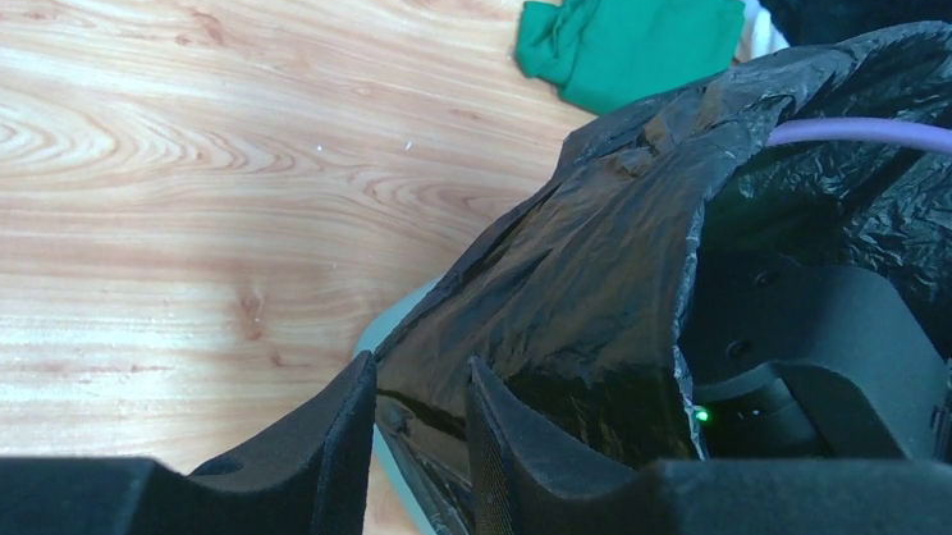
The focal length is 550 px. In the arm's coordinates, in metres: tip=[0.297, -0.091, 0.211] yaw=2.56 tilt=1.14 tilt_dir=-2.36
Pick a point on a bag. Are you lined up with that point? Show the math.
Bag: at (558, 301)
Where the gripper would land, going straight down: (282, 391)
Offset right in the image ≈ 0.028 m
Offset up in the image ≈ 0.015 m
Image right, in the arm's axes = (cos(yaw), sin(yaw)) = (cos(2.56), sin(2.56)) = (-0.836, 0.549)
Image up, in the arm's axes = (-sin(yaw), cos(yaw)) = (-0.549, -0.836)
Move = offset right * image right + offset up * image up = 0.028 * (-0.836, 0.549) + 0.015 * (-0.549, -0.836) = (-0.032, 0.003) m
Target = tip + move = (0.297, -0.091) + (-0.032, 0.003) = (0.265, -0.088) m
Distance to move = sqrt((-0.032)^2 + 0.003^2) = 0.032 m
Lined up (within 0.02 m)? 0.032 >= 0.02, so no
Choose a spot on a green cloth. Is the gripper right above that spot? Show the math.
Green cloth: at (637, 37)
Where the gripper would land, going straight down: (282, 391)
Offset right in the image ≈ 0.256 m
Offset up in the image ≈ 0.292 m
Image right, in the arm's axes = (cos(yaw), sin(yaw)) = (cos(2.56), sin(2.56)) = (-0.836, 0.549)
Image up, in the arm's axes = (-sin(yaw), cos(yaw)) = (-0.549, -0.836)
Move = offset right * image right + offset up * image up = 0.256 * (-0.836, 0.549) + 0.292 * (-0.549, -0.836) = (-0.374, -0.104) m
Target = tip + move = (0.297, -0.091) + (-0.374, -0.104) = (-0.077, -0.195) m
Distance to move = sqrt((-0.374)^2 + (-0.104)^2) = 0.388 m
Lined up (within 0.02 m)? 0.388 >= 0.02, so no
